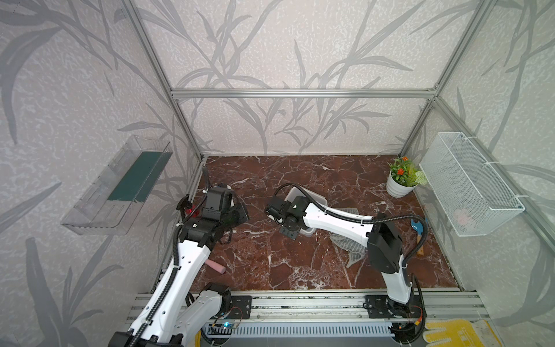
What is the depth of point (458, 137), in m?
0.815
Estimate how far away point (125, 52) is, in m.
0.727
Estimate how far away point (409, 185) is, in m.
0.970
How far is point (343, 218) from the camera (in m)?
0.535
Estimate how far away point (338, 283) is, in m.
0.803
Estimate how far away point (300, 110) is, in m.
1.055
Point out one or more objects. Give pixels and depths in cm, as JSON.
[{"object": "potted plant white pot", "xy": [406, 172], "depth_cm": 94.1}, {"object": "green sheet in shelf", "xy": [140, 182], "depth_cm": 63.8}, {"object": "yellow work glove", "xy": [455, 329], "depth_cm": 70.6}]
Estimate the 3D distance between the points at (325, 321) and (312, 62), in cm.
97.8
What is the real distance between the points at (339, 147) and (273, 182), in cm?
44.3
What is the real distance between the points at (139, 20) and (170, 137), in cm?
44.4
